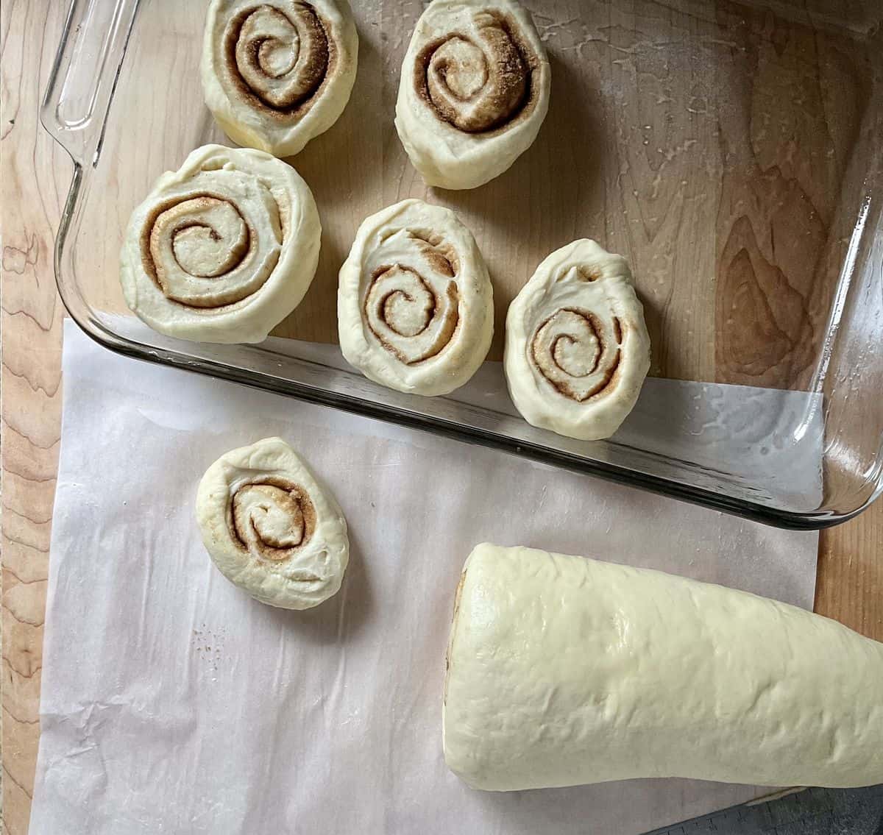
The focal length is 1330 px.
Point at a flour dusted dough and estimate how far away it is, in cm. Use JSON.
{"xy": [221, 247], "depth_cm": 52.1}
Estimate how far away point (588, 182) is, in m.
0.556
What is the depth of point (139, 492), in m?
0.547
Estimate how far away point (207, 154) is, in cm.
52.5
